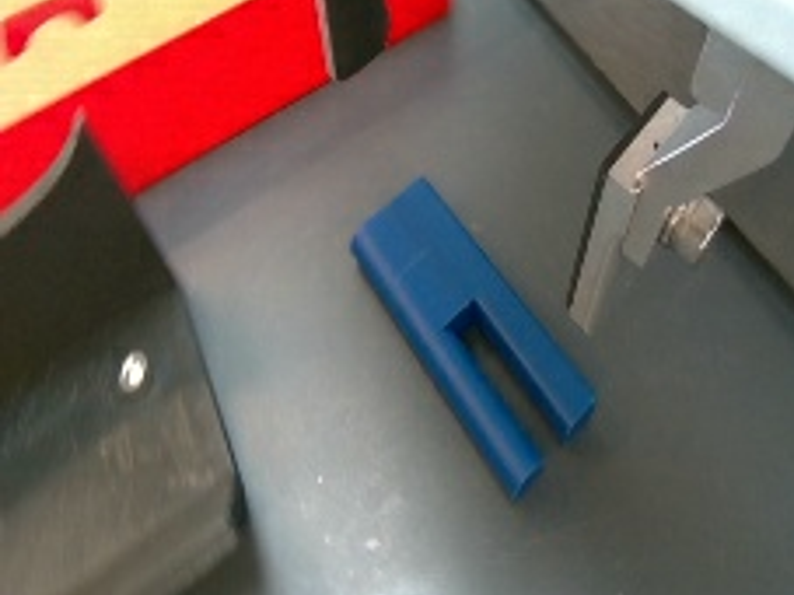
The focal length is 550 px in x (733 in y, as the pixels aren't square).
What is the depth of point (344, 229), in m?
0.243
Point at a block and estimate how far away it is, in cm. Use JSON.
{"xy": [421, 260], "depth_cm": 21.5}
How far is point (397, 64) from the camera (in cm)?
28.8
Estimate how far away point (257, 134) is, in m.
0.271
